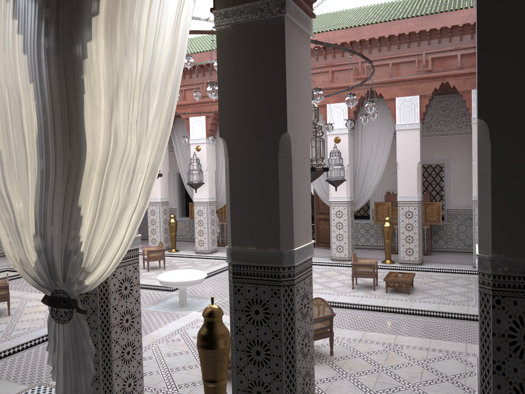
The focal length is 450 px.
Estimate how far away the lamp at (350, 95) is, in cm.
281.8
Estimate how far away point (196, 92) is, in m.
4.420
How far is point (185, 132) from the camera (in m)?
5.241
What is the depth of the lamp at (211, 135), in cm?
524.4
